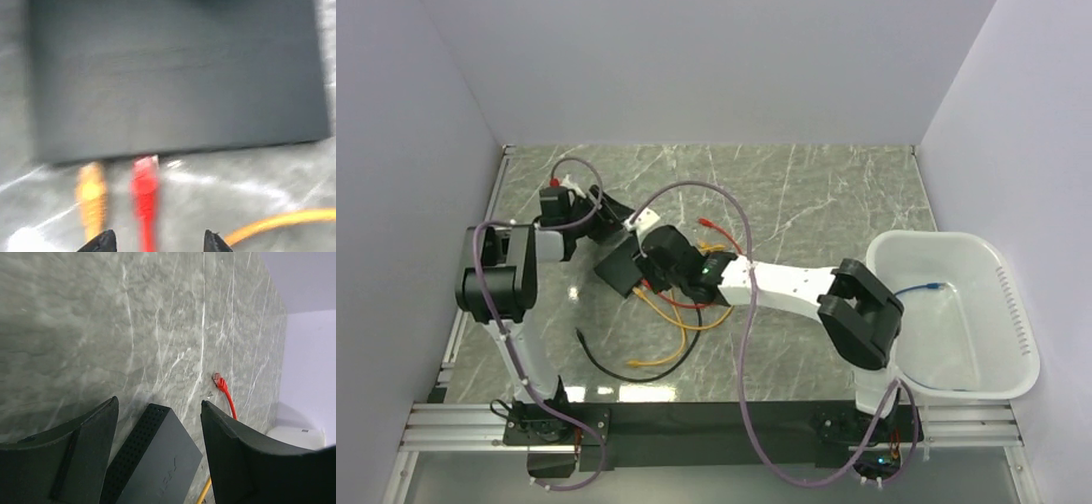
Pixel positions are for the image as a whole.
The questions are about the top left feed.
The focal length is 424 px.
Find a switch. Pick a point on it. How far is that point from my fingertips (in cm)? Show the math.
Where the fingertips would meet: at (157, 243), depth: about 14.9 cm
Switch: at (175, 59), depth: about 22.4 cm
Forward = object depth - fingertip depth = 22.4 - 14.9 = 7.5 cm
Right of the fingertips: about 0.7 cm
Down from the fingertips: about -8.8 cm
Total distance = sqrt(forward^2 + right^2 + down^2) = sqrt(7.5^2 + 0.7^2 + (-8.8)^2) = 11.6 cm
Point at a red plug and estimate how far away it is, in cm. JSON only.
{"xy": [145, 175], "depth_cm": 22.8}
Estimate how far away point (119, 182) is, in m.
0.246
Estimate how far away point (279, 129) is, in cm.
22.3
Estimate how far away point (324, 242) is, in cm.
24.6
